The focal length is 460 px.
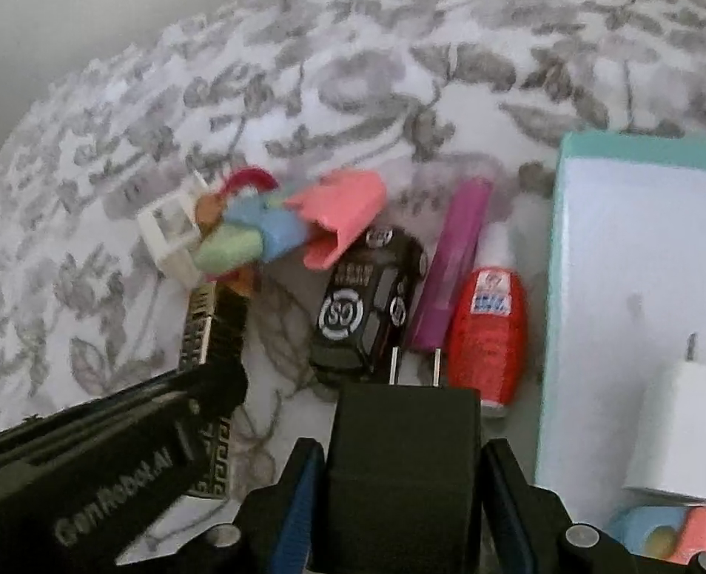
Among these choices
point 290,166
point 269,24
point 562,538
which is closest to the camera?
point 562,538

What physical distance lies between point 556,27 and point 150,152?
313 mm

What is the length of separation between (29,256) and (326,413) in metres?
0.345

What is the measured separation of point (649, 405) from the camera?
0.117 metres

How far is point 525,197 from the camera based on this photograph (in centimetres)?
19.4

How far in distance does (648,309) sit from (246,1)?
50.1cm

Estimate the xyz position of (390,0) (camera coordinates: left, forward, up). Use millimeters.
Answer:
(-25, 327, 241)

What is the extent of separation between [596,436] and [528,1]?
30.1cm

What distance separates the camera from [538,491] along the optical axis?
85 millimetres

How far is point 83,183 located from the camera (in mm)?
363

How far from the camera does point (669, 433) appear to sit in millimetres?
105

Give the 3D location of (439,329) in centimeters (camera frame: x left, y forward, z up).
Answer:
(-3.2, 16.6, -1.5)

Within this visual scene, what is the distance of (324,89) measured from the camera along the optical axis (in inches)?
10.53

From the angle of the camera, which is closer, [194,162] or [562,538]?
[562,538]

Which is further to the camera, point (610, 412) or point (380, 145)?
point (380, 145)

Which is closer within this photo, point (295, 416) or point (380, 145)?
point (295, 416)

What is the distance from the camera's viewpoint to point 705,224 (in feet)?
0.506

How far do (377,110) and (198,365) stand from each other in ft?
0.599

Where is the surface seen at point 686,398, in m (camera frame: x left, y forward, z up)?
(-0.100, 0.108, -0.032)

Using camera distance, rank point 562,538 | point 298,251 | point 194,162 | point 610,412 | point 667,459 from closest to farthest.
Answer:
point 562,538 → point 667,459 → point 610,412 → point 298,251 → point 194,162

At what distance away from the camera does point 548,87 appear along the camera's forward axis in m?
0.222

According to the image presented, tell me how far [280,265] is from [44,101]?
70.6cm

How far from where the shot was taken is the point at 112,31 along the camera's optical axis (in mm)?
553
